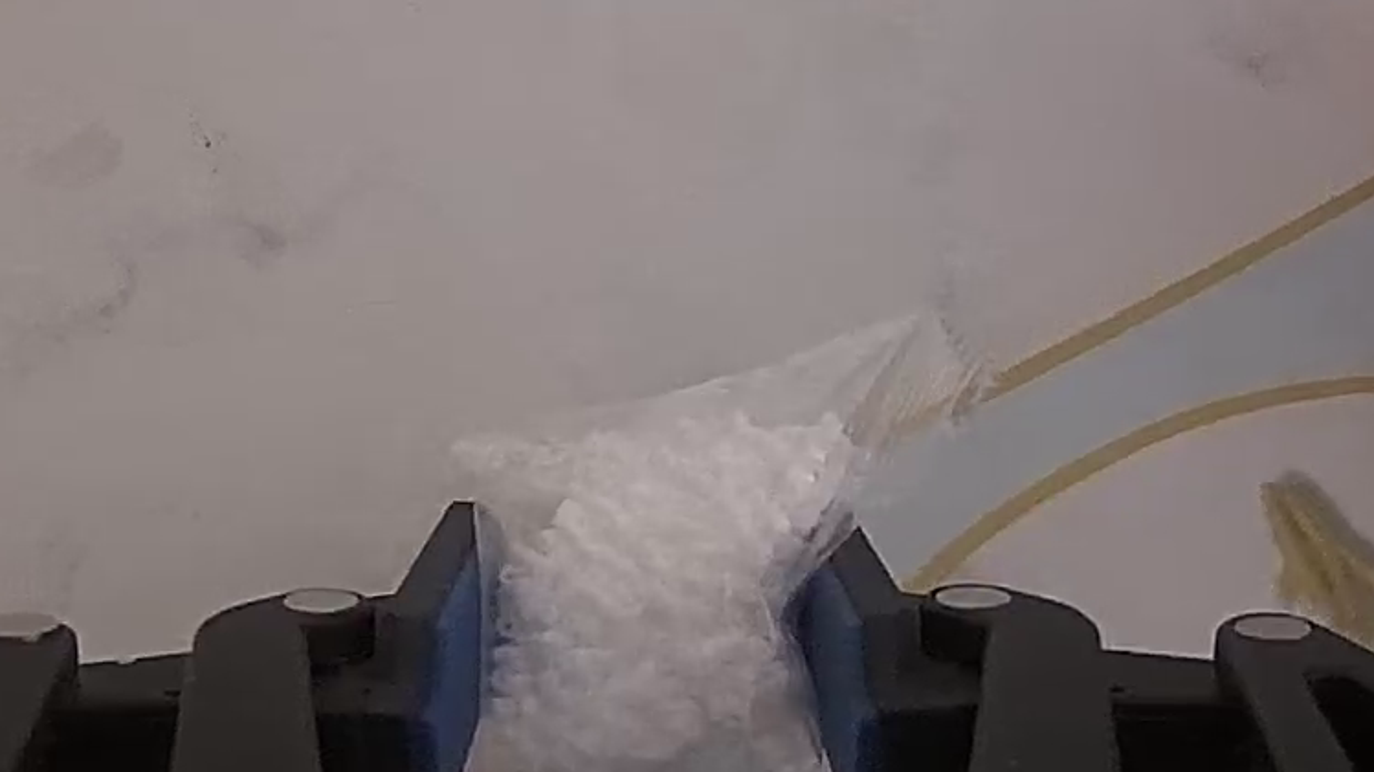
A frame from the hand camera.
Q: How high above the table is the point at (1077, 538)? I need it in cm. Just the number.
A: 0.0
